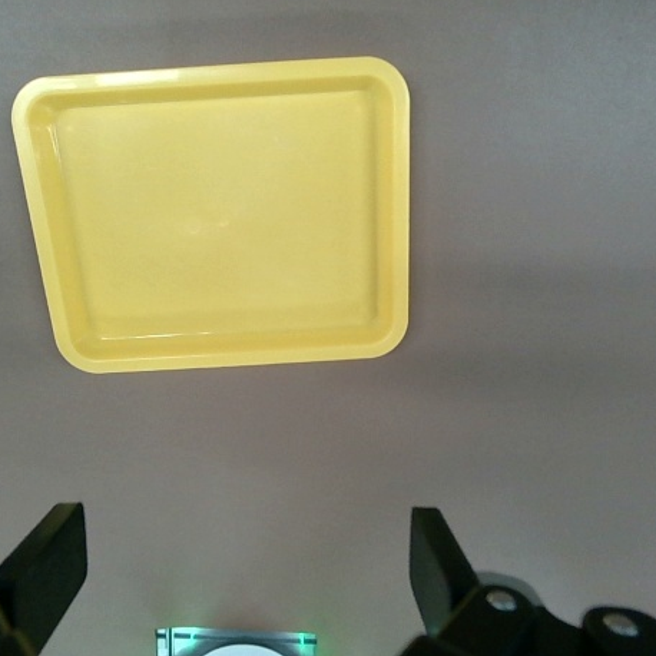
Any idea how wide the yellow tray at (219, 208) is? Approximately 33.1 cm.
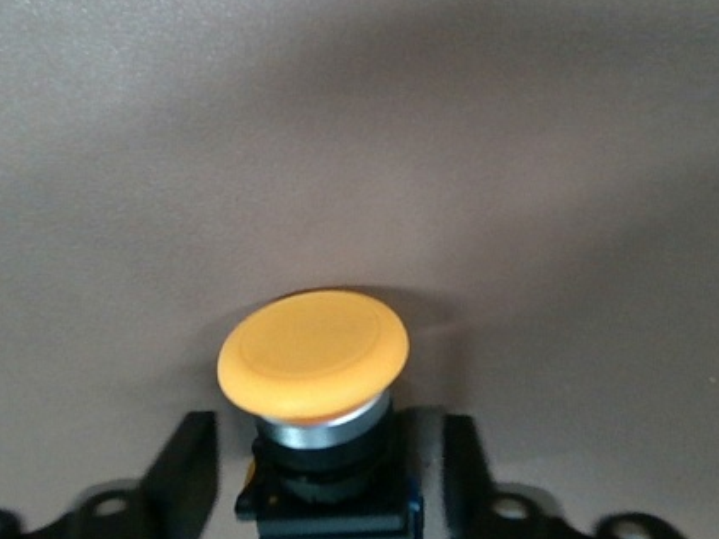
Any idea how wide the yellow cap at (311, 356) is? Approximately 3.8 cm.
